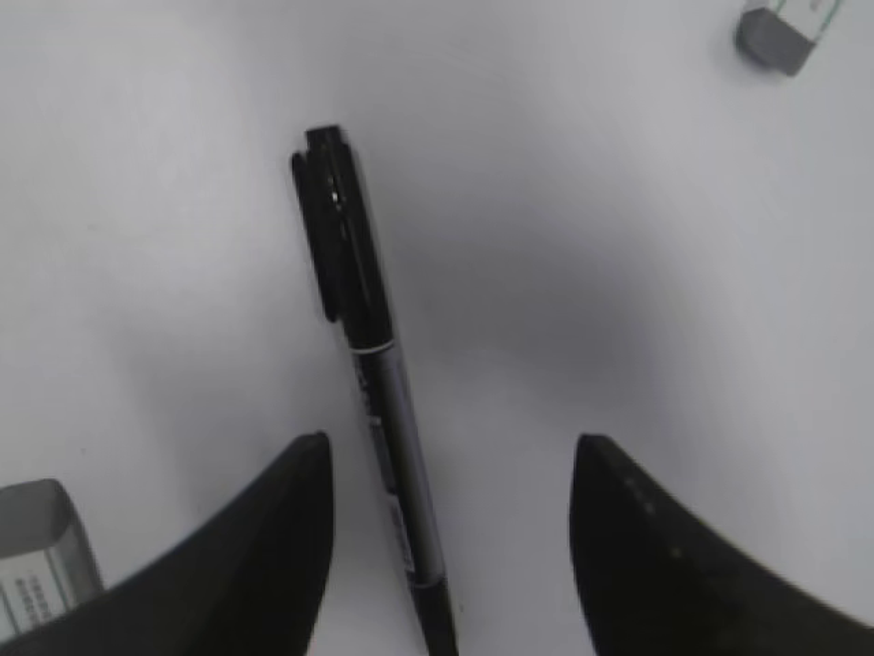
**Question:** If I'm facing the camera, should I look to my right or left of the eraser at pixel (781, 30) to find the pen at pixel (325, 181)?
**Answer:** Right.

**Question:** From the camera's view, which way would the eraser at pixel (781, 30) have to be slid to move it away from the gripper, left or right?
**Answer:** Right.

